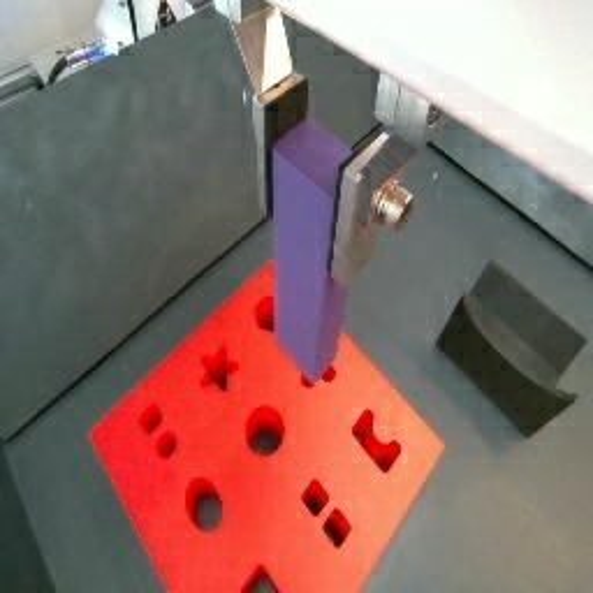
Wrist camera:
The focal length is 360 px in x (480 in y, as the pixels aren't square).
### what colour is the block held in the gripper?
Purple

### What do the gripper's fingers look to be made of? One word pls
Metal

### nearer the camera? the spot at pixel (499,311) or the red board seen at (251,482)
The red board seen at (251,482)

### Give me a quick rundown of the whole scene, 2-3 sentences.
A gripper is holding a long purple block upright over a red board with variously shaped cutouts, including a star and round holes. A dark block with a curved scoop cut out of it sits on the grey surface to the right. Grey panels stand around the work area.

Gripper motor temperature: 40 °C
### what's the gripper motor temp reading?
40 °C

